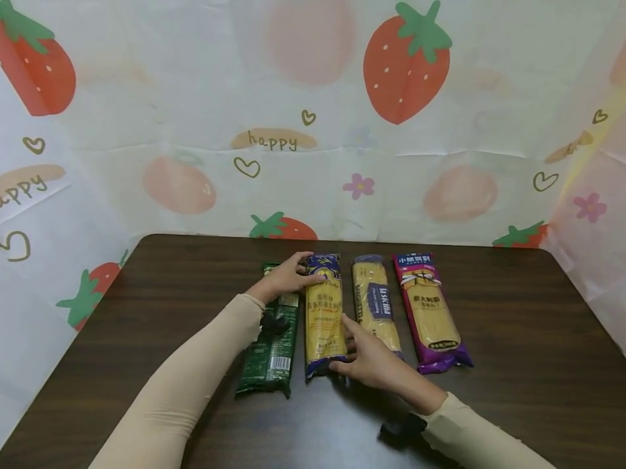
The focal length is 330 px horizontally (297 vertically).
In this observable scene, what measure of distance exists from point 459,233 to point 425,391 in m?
0.479

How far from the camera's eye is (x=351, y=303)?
27.69 inches

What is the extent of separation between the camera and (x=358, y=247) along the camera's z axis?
2.824 ft

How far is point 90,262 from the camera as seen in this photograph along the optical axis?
0.660m

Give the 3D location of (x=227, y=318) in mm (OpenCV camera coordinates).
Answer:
(-125, 137, 500)

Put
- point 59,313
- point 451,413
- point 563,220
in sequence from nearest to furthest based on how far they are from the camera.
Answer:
1. point 451,413
2. point 59,313
3. point 563,220

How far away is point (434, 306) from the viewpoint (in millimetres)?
647

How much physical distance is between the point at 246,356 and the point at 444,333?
0.352 metres

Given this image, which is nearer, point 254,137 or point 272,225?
point 254,137

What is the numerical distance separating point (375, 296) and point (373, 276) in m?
0.056

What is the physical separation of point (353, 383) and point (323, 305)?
157 mm

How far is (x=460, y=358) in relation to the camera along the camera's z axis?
1.867ft

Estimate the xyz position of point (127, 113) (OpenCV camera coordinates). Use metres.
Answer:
(-0.333, -0.243, 0.621)

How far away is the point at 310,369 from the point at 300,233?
365mm

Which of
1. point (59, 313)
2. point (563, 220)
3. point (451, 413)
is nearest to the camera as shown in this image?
point (451, 413)

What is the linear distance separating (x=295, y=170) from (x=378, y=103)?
217 mm

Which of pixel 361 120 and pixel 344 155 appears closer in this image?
pixel 361 120

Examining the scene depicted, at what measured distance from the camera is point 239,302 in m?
0.529

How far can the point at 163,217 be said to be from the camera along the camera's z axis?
809mm

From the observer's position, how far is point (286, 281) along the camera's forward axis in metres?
0.623

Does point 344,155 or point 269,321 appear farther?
point 344,155

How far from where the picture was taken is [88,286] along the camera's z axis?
669 mm

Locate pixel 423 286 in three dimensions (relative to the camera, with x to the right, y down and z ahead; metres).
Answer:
(0.229, 0.121, 0.684)
